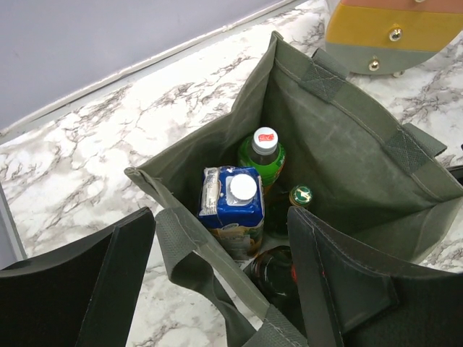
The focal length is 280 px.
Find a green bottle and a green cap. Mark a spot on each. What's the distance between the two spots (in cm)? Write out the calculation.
Green bottle: at (261, 152), depth ≈ 34.5 cm
Green cap: at (301, 195), depth ≈ 35.0 cm
Difference across the image ≈ 7.3 cm
Depth difference = 35.0 - 34.5 = 0.5 cm
Total distance = sqrt(difference across the image^2 + depth difference^2) = sqrt(7.3^2 + 0.5^2) = 7.3 cm
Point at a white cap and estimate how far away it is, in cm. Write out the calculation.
Location: (265, 137)
Opposite edges: (264, 127), (264, 155)
Apparent size = 155 - 127 = 28 px
Physical size ≈ 3.3 cm
Depth = focal length * physical size / apparent size = 280 * 3.3 / 28 = 33.0 cm
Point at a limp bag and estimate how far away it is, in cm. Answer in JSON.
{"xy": [383, 191], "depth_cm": 30.9}
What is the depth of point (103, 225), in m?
0.52
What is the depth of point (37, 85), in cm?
56.1
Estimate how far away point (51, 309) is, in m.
0.06
